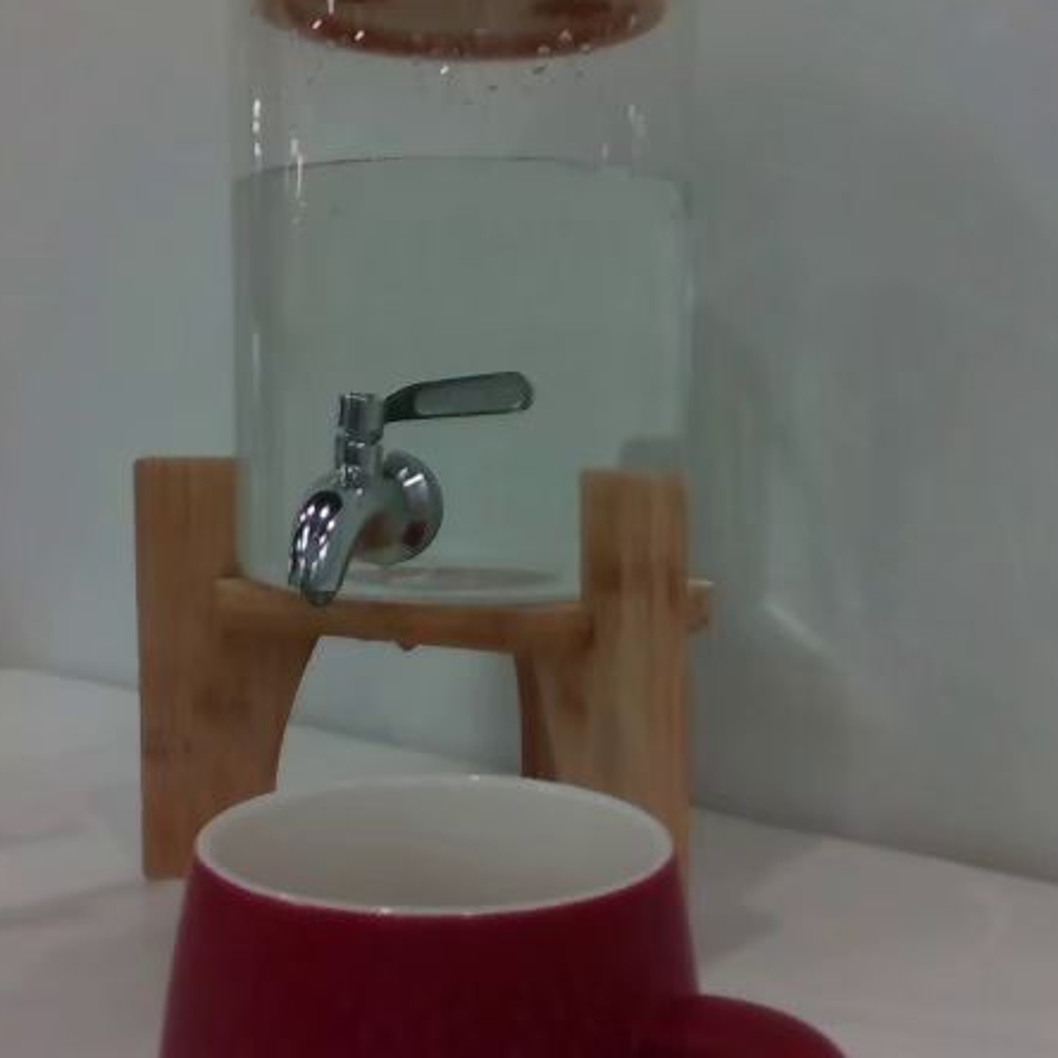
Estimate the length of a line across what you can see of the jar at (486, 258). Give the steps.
Physical span ≈ 14.2 cm
Opposite edges: (234, 258), (689, 258)
Span in pixels = 689 - 234 = 455 px
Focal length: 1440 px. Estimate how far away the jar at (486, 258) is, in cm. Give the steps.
Distance = focal length * physical span / span in pixels = 1440 * 14.2 / 455 = 44.9 cm
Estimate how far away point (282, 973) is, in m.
0.215
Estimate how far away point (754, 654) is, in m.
0.569
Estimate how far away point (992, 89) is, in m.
0.497
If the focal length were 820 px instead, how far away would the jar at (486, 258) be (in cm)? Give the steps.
Distance = focal length * physical span / span in pixels = 820 * 14.2 / 455 = 25.6 cm
